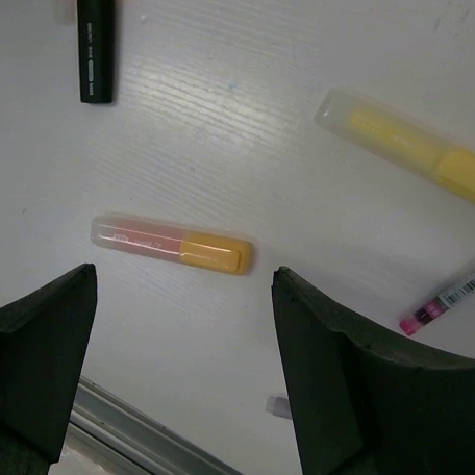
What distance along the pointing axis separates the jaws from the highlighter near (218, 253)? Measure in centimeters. Still 7.7 centimeters.
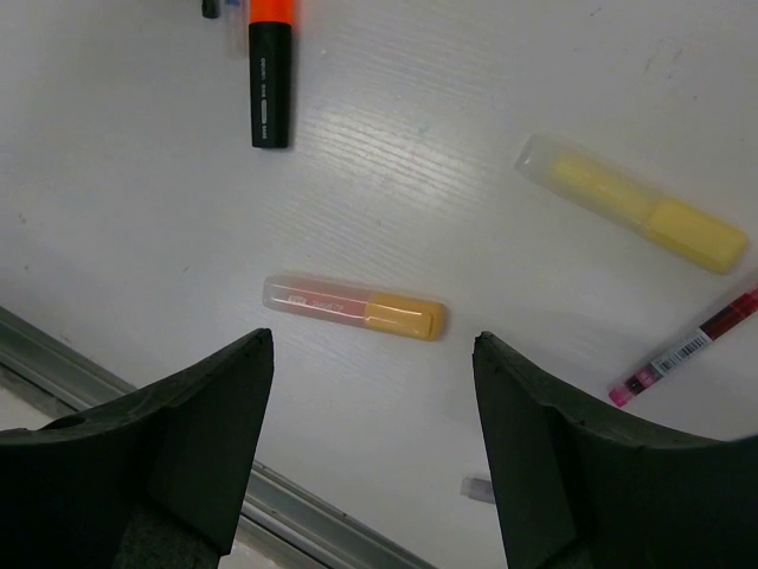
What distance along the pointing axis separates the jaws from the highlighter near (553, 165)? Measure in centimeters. Still 12.5 centimeters.
